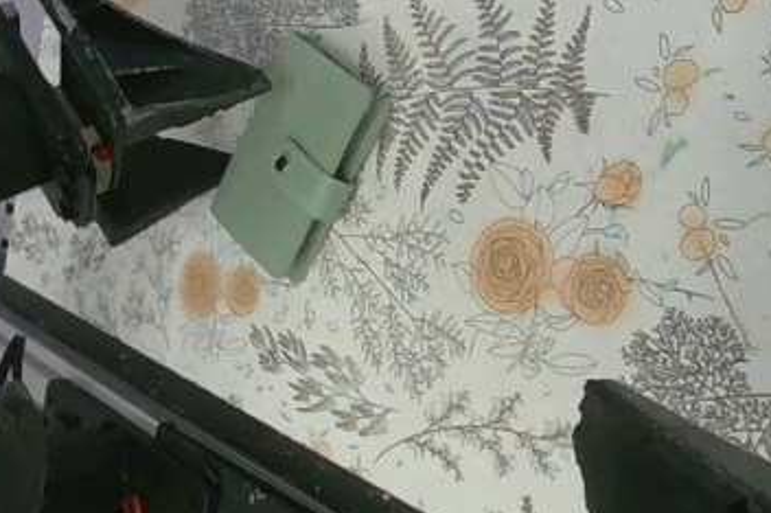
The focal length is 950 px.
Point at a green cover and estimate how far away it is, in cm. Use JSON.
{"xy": [316, 123], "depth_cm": 46.3}
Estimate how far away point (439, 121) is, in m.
0.416
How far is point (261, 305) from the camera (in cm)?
50.0
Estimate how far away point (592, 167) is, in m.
0.359
